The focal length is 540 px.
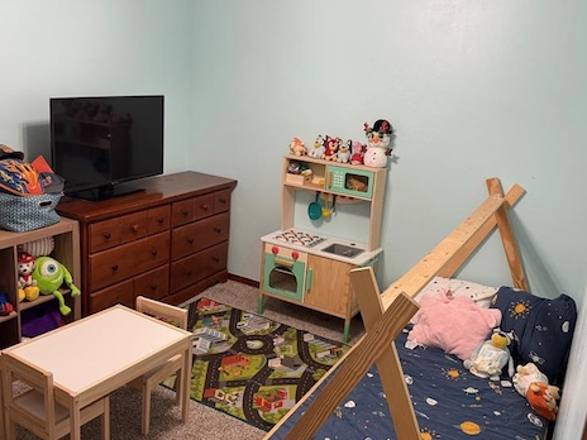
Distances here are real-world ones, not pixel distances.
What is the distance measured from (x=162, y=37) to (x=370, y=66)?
4.97 ft

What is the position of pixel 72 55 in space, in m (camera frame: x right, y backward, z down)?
(-1.35, -3.25, -1.01)

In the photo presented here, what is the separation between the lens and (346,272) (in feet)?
11.3

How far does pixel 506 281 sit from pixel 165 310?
6.82 ft

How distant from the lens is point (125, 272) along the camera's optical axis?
328 cm

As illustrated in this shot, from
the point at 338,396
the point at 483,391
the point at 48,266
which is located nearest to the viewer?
the point at 338,396

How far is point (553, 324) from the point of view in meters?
2.56

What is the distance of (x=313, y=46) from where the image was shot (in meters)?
3.62

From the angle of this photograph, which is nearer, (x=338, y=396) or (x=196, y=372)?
(x=338, y=396)

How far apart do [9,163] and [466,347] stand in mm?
2455

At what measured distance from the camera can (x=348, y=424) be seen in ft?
6.81

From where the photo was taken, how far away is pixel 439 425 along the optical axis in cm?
213

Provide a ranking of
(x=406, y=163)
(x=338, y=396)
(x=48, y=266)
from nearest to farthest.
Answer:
1. (x=338, y=396)
2. (x=48, y=266)
3. (x=406, y=163)

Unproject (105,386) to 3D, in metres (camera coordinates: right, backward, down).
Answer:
(-0.73, -2.08, 0.64)

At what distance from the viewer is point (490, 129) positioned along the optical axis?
320 centimetres

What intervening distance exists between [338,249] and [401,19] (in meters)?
1.52

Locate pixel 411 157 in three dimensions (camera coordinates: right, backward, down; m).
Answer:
(0.76, -3.45, -0.40)

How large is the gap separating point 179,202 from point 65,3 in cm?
138

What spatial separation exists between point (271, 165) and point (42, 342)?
2.11 m

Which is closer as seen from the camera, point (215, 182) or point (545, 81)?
point (545, 81)

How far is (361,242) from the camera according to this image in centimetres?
376

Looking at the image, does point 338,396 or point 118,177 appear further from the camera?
point 118,177

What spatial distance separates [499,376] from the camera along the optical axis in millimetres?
2513
